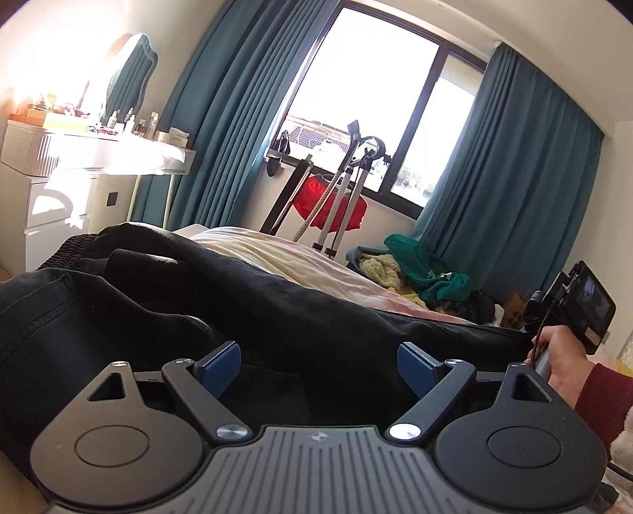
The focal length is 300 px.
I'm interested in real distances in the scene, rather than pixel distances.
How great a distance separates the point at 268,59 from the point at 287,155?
700 mm

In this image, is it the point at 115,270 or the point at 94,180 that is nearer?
the point at 115,270

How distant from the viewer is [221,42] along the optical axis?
1462mm

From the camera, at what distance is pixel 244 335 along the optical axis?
11.93 inches

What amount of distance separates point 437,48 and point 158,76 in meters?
2.00

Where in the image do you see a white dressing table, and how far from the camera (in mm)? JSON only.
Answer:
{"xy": [118, 154], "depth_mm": 965}

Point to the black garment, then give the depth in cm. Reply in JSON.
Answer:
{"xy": [197, 292], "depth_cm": 30.5}

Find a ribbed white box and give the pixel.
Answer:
(28, 152)

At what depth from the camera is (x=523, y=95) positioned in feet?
4.78

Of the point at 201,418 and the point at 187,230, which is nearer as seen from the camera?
the point at 201,418

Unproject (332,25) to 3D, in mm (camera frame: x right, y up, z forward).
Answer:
(92, 1915, 1652)

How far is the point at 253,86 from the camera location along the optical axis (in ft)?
5.20

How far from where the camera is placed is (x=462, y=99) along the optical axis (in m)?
1.70

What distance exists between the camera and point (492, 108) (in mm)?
1509

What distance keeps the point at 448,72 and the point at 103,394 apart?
2.46m

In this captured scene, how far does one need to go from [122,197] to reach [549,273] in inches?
125.09

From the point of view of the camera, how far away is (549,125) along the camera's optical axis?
4.898 feet

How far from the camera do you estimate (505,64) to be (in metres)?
1.39

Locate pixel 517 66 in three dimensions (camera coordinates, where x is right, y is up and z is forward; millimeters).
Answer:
(1443, 1543, 1376)
